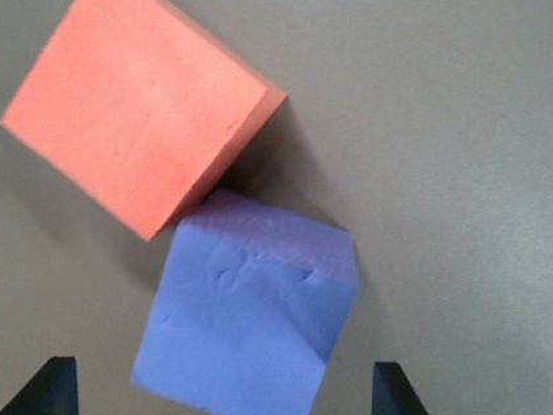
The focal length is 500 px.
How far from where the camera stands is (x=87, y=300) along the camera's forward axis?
0.746 feet

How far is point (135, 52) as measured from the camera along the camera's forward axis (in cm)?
14.4

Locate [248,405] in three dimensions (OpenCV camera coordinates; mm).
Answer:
(-9, 64, 163)

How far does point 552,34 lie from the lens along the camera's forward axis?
184 mm

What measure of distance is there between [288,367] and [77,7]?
126 mm

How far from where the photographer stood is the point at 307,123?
7.90 inches

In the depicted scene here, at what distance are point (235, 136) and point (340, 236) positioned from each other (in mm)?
71

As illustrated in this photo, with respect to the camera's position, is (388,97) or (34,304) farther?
(34,304)

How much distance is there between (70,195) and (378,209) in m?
0.132

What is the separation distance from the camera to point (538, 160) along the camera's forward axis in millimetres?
194

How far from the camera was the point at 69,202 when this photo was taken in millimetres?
218

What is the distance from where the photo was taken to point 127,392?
235 millimetres

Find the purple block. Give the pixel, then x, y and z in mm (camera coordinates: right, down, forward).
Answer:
(248, 328), at (-9, 38, 157)

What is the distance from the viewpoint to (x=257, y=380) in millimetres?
161

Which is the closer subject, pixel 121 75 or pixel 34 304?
pixel 121 75

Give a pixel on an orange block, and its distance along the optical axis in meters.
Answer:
(136, 147), 0.149 meters

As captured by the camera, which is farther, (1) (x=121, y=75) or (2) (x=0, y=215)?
(2) (x=0, y=215)

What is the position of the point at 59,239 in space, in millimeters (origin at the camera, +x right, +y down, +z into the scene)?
(-98, 14, 223)

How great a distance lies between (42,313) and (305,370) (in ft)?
0.458
